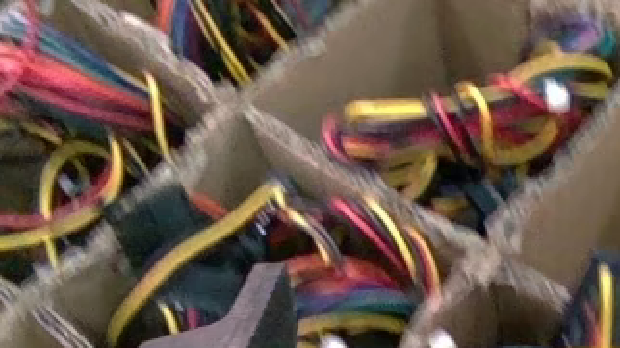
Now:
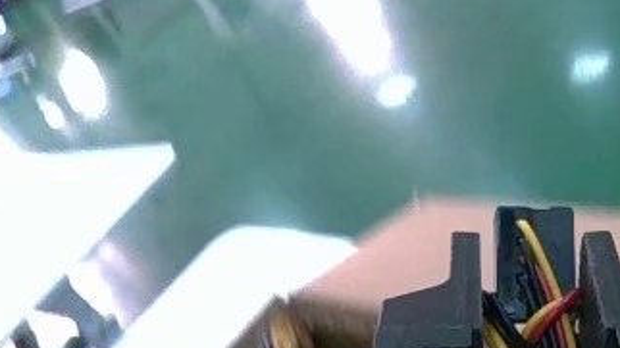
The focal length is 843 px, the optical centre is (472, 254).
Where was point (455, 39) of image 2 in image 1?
out of view
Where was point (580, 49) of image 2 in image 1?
out of view
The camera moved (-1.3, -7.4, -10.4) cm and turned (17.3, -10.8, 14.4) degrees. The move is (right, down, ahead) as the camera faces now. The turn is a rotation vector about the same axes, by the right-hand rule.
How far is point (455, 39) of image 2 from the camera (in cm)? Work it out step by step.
In image 1: out of view, so can't triangulate
Estimated depth ≈ 293.0 cm
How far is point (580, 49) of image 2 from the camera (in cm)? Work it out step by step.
In image 1: out of view, so can't triangulate
Estimated depth ≈ 255.2 cm
